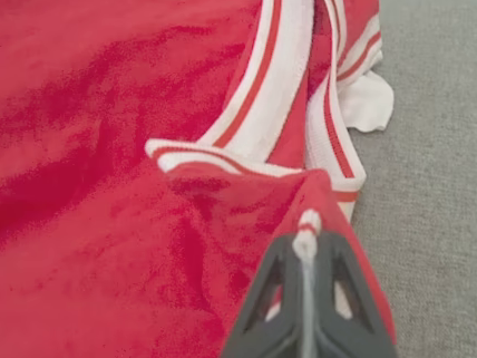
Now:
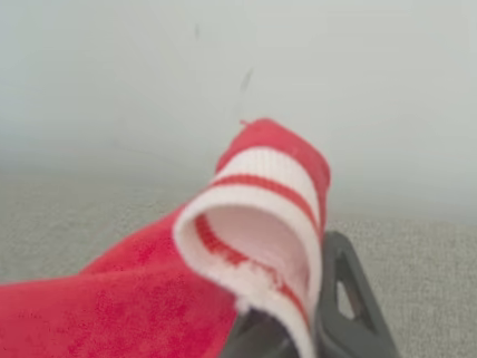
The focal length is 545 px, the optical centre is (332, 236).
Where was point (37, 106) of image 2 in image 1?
out of view
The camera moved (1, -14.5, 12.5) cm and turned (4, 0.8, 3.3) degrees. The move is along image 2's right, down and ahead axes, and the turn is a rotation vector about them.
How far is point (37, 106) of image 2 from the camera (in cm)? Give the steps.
Match in image 1: out of view, so can't triangulate
Estimated depth ≈ 45.0 cm
